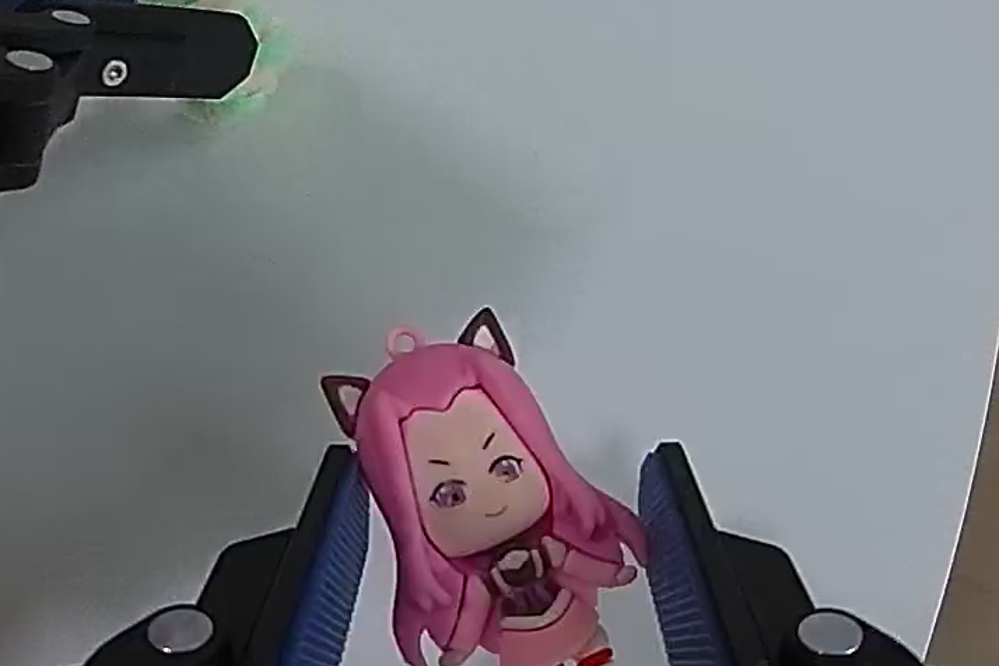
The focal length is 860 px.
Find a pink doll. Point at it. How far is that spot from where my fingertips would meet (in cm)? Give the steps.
Where the fingertips would meet: pixel (504, 496), depth ≈ 12.9 cm
Pink doll: pixel (508, 549), depth ≈ 10.9 cm
Ahead = object depth - fingertip depth = 10.9 - 12.9 = -2.0 cm
Right of the fingertips ≈ 0.0 cm
Down from the fingertips ≈ 0.2 cm
Distance = √(ahead² + right² + down²) = √((-2.0)² + 0.0² + 0.2²) = 2.0 cm
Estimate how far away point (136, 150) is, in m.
0.21
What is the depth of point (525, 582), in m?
0.11
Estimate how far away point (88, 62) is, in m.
0.13
